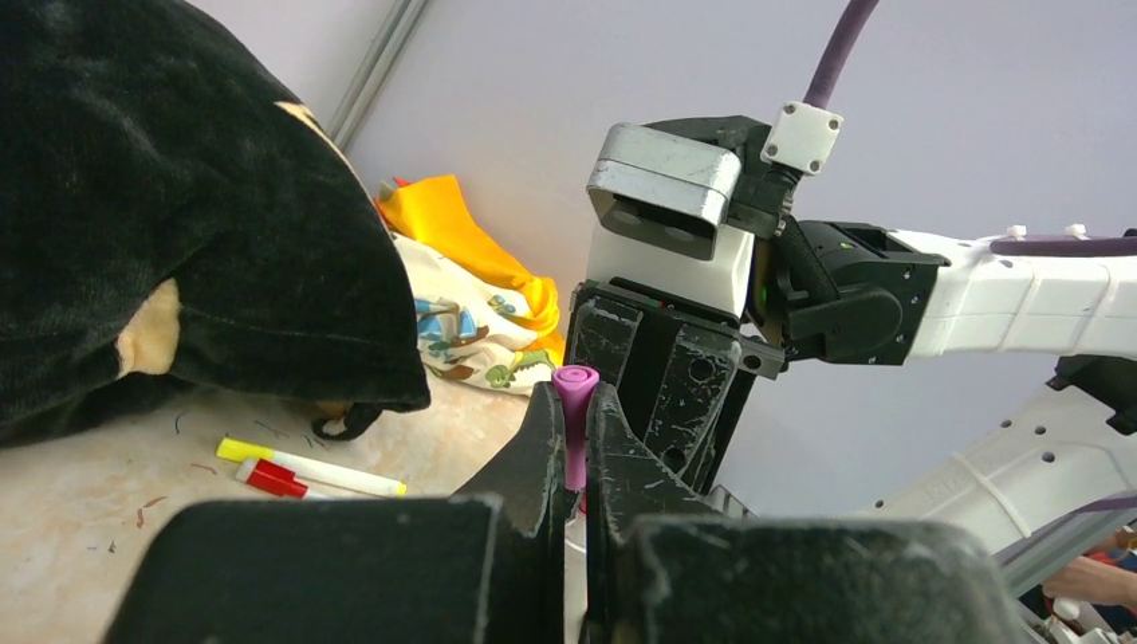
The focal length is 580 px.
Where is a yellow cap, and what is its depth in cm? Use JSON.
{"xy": [235, 450], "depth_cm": 34.8}
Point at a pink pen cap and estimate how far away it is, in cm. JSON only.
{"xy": [574, 379], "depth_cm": 13.8}
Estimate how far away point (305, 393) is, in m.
0.33
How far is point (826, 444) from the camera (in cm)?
72.0
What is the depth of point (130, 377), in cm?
29.9
